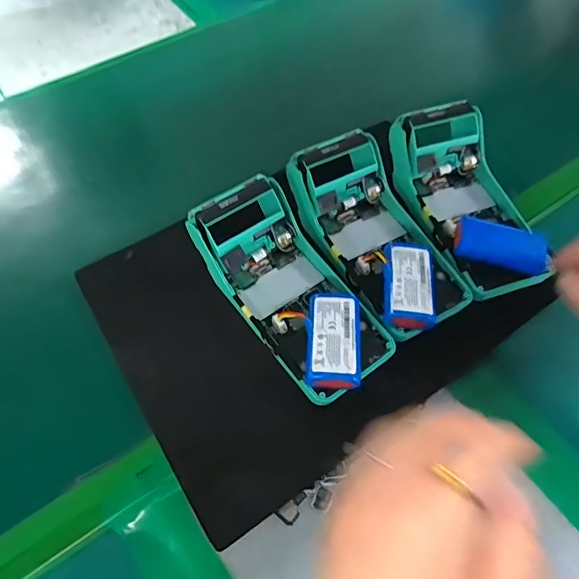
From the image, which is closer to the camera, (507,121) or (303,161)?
(303,161)

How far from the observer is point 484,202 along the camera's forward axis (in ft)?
1.290

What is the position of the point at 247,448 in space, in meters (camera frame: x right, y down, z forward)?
(-0.030, 0.113, 0.318)

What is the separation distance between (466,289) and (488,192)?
11.4cm

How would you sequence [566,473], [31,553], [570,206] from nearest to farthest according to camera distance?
[31,553]
[566,473]
[570,206]

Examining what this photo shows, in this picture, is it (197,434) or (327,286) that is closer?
(197,434)

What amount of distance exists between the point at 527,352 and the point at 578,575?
148 millimetres

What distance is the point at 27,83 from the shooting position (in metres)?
0.562

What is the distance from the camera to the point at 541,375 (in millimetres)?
346

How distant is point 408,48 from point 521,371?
0.851 metres

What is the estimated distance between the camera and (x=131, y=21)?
2.103ft

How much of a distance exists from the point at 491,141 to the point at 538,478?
95.1cm

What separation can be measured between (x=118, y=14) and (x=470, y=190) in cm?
57.4

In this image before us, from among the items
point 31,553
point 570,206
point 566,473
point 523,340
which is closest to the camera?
point 31,553

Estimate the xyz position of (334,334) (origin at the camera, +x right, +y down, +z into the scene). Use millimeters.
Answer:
(30, 31, 302)

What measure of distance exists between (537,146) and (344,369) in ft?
3.004

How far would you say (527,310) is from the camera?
351 millimetres

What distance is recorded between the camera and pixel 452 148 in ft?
1.261

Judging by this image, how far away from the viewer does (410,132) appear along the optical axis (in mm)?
373

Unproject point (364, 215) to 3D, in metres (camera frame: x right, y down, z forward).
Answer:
(0.066, -0.066, 0.394)

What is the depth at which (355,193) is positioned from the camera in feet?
1.234

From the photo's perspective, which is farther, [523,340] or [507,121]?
[507,121]

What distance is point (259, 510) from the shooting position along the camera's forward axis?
0.961 feet
